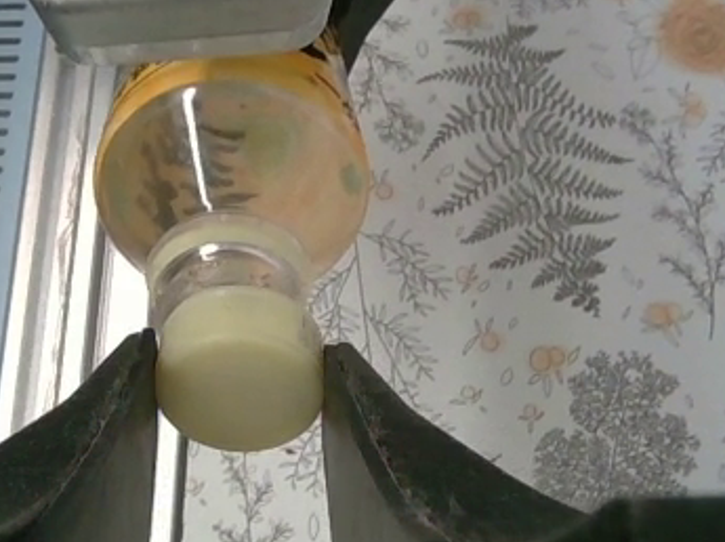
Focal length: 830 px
The z-distance from the camera to the pale yellow bottle cap near [238, 393] is 14.0 centimetres.
